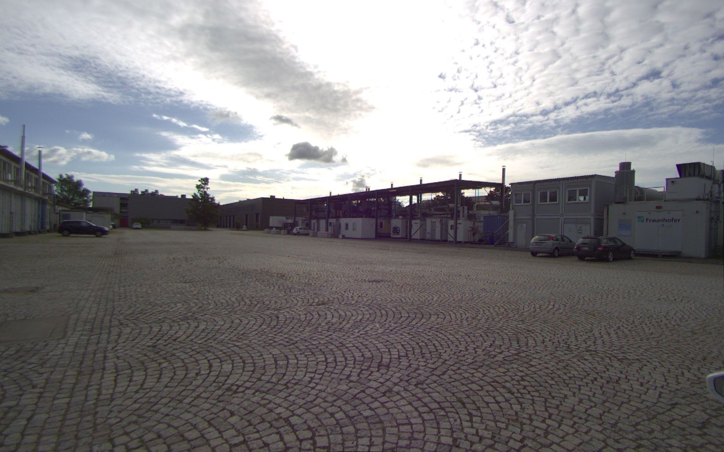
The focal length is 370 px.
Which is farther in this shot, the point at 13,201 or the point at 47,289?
the point at 13,201

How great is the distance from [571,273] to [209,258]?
13.3 metres

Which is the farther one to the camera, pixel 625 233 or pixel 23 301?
pixel 625 233

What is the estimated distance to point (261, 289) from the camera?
313 inches

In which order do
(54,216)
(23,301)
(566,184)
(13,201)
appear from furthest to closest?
(54,216) → (13,201) → (566,184) → (23,301)

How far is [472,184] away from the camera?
43764 mm

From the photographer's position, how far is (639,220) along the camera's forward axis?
2603cm

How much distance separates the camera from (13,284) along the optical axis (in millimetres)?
8213

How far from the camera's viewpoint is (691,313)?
670 centimetres

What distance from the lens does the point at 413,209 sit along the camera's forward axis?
54362mm

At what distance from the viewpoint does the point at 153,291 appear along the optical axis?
7.50m

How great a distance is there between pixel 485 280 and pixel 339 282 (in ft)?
12.6

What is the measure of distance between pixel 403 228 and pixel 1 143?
4213 cm

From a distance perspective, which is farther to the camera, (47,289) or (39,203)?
(39,203)

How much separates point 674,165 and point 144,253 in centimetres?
3336

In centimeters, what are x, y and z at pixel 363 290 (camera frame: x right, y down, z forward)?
(-2, 128, 803)

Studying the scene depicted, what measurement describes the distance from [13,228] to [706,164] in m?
55.4

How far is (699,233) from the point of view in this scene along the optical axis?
76.8 ft

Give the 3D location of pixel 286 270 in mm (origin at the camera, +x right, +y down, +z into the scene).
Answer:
(-2405, 1235, 11366)

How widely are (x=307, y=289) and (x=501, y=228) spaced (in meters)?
34.4

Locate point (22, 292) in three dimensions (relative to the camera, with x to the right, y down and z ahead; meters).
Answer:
(-6.83, 1.21, 7.39)

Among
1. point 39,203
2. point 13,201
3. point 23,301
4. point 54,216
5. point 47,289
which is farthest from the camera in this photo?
point 54,216

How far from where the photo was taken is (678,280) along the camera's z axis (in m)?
11.2
